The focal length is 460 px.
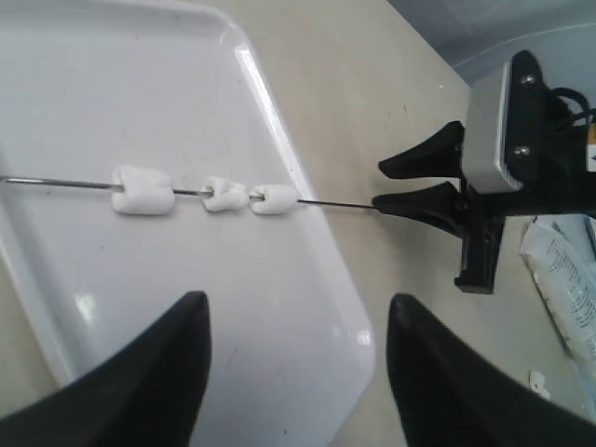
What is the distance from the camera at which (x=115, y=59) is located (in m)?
0.230

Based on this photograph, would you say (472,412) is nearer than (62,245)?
Yes

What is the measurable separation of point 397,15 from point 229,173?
18.51 inches

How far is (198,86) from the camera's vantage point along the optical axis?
270 mm

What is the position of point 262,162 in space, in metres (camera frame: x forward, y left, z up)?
(0.291, 0.022, 0.025)

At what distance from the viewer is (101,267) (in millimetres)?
190

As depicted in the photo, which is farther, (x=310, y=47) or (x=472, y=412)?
(x=310, y=47)

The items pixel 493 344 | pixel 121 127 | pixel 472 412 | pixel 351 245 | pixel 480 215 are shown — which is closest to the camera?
pixel 472 412

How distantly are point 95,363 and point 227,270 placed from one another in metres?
0.080

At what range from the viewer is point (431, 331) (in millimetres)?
95

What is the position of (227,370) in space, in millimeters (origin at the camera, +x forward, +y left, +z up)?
(221, 33, -81)

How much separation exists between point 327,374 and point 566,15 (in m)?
0.875

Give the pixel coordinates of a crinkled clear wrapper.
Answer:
(559, 280)

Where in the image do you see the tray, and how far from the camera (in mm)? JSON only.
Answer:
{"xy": [307, 280], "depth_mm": 291}

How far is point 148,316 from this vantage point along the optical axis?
0.652 feet

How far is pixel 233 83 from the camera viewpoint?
0.970 ft

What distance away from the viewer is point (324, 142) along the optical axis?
367 mm

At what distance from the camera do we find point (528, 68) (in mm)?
254

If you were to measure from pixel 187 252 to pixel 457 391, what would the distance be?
170mm
